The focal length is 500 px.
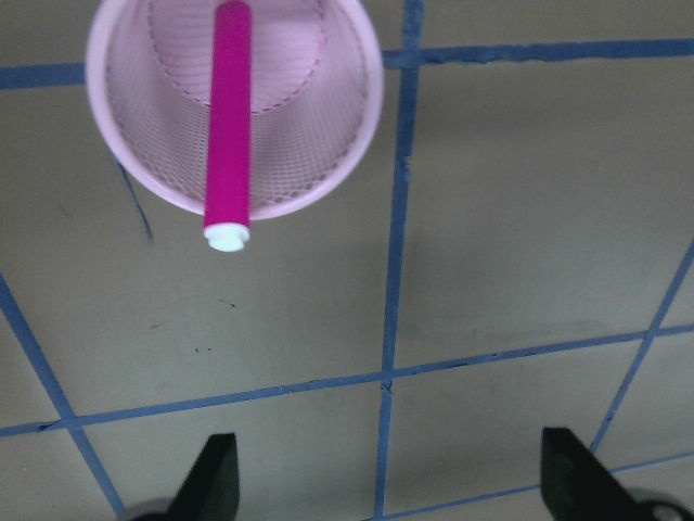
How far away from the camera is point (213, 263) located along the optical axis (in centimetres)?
31.0

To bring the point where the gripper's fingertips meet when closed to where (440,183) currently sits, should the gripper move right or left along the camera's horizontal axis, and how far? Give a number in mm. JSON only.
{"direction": "right", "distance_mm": 44}

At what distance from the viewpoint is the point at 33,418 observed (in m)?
0.359

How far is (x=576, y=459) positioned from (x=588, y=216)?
0.257 meters

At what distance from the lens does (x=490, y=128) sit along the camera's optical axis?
11.43 inches

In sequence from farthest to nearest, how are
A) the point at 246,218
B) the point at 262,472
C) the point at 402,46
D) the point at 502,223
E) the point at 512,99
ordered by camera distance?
the point at 262,472, the point at 502,223, the point at 512,99, the point at 402,46, the point at 246,218

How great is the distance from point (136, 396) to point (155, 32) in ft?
0.838

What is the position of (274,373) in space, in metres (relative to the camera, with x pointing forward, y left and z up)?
(0.379, 0.056, -0.085)

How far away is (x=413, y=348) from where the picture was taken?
0.392 m

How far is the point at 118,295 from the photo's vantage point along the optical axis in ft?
1.021

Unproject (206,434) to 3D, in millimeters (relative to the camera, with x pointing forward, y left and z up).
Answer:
(407, 115, -140)

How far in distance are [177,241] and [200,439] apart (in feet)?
0.633

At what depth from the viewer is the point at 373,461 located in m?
0.477

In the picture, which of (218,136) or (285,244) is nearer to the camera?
(218,136)

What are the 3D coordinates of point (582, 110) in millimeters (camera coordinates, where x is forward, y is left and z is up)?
(294, -136, 88)

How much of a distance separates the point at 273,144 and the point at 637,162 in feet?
0.798

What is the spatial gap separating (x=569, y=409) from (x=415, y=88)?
36.9cm

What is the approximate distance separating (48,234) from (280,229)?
0.419ft

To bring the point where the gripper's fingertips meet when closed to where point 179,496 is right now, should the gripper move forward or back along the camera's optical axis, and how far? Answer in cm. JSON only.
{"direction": "back", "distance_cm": 4.8}

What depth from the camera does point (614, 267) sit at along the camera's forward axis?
0.380m

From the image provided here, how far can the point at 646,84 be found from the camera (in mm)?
292

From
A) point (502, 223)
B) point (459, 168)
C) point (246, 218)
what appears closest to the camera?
point (246, 218)

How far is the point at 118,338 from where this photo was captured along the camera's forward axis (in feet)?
1.084

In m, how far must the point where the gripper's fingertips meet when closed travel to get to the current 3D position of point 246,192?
0.091

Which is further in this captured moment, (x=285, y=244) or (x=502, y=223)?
(x=502, y=223)

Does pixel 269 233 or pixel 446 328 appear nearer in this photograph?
pixel 269 233

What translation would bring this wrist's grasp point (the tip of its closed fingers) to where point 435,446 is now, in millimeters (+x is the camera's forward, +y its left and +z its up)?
(322, -70, -120)
